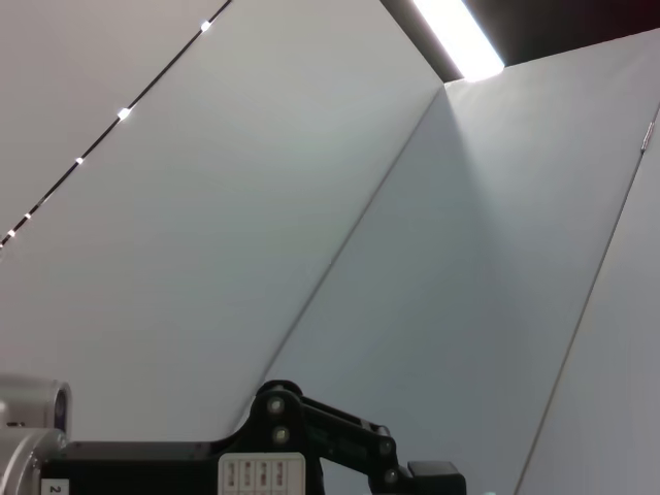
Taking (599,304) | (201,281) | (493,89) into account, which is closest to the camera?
(599,304)

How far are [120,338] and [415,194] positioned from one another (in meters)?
0.465

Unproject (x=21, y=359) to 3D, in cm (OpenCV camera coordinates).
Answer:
(-33.1, 11.6, 66.1)

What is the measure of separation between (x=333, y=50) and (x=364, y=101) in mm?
93

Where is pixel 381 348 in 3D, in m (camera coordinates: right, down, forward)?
(0.054, 0.122, 0.765)

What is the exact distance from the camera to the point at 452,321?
72.0cm

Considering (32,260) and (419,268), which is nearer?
(32,260)

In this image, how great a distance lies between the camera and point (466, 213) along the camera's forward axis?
2.730ft

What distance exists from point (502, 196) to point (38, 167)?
1.805 ft

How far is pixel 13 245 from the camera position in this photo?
663 millimetres

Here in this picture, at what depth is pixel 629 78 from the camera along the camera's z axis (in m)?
0.783

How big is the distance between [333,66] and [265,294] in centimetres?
37.2

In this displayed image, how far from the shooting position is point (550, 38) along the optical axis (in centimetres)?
286.7

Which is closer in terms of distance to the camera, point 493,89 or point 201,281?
point 201,281

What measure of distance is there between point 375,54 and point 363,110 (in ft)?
0.335

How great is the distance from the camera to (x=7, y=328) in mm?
655

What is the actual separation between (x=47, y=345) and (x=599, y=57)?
78.0 centimetres

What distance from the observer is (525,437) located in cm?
56.2

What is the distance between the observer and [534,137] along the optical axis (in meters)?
0.837

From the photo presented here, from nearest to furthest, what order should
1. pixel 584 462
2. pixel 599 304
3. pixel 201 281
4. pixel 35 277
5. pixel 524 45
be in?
1. pixel 584 462
2. pixel 599 304
3. pixel 35 277
4. pixel 201 281
5. pixel 524 45

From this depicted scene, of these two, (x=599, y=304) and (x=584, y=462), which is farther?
(x=599, y=304)

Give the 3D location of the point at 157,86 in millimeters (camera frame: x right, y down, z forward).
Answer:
(-227, -205, 792)

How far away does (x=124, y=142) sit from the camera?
2.476 feet
